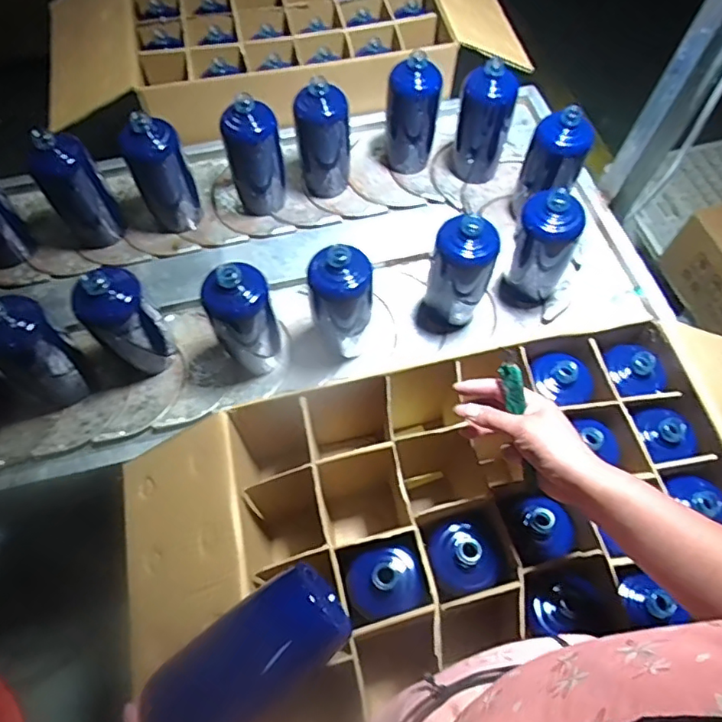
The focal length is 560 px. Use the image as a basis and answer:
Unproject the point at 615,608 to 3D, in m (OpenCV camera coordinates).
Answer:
(0.265, 0.258, 0.579)

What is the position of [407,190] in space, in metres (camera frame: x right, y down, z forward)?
(0.077, -0.286, 0.927)

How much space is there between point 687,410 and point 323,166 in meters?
0.63

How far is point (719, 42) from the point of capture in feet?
2.20

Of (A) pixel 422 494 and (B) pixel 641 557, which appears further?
(A) pixel 422 494

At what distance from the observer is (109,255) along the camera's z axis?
0.84 m

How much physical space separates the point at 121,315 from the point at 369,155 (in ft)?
1.69

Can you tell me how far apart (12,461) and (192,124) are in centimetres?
59.7

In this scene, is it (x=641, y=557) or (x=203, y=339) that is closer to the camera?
(x=641, y=557)

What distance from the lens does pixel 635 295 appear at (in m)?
0.84

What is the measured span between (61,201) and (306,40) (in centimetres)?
47.3

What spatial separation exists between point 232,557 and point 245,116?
0.58 meters

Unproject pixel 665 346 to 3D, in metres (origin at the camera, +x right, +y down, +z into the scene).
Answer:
(0.380, -0.019, 0.692)

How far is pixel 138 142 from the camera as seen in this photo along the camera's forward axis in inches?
29.83

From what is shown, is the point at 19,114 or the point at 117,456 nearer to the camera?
the point at 117,456

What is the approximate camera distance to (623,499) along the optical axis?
0.46 meters

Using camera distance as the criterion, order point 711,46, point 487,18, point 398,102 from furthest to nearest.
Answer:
1. point 487,18
2. point 398,102
3. point 711,46

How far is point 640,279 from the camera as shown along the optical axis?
84.1cm

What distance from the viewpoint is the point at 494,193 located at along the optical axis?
92.9cm

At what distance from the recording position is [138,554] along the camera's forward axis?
64.5cm

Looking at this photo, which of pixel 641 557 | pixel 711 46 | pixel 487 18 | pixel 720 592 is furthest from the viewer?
pixel 487 18

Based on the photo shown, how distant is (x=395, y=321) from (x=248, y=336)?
0.24 metres

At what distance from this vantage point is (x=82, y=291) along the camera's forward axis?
2.038 feet
